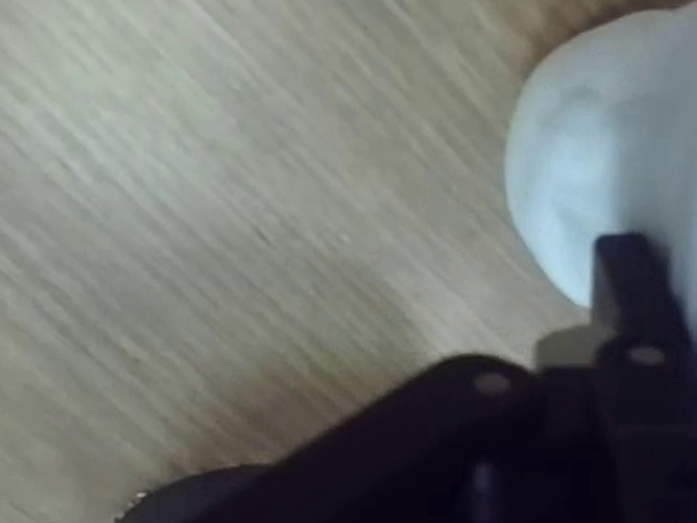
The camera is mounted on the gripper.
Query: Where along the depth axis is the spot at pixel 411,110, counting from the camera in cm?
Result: 21.5
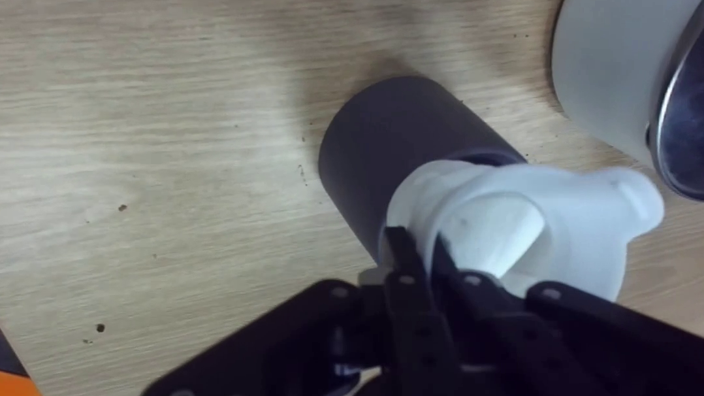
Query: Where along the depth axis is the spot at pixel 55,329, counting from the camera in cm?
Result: 28.3
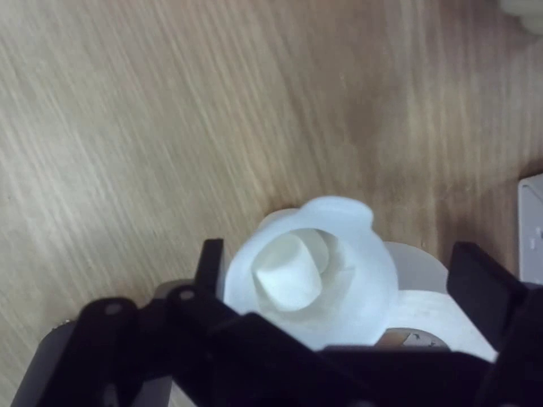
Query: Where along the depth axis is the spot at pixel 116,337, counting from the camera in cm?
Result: 9.5
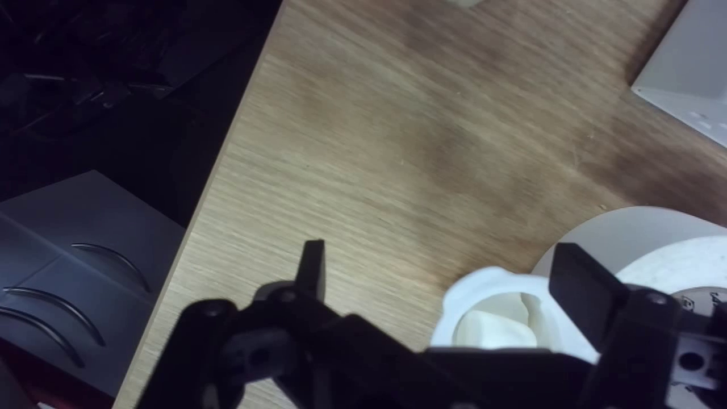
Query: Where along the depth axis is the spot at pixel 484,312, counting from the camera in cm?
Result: 20.2
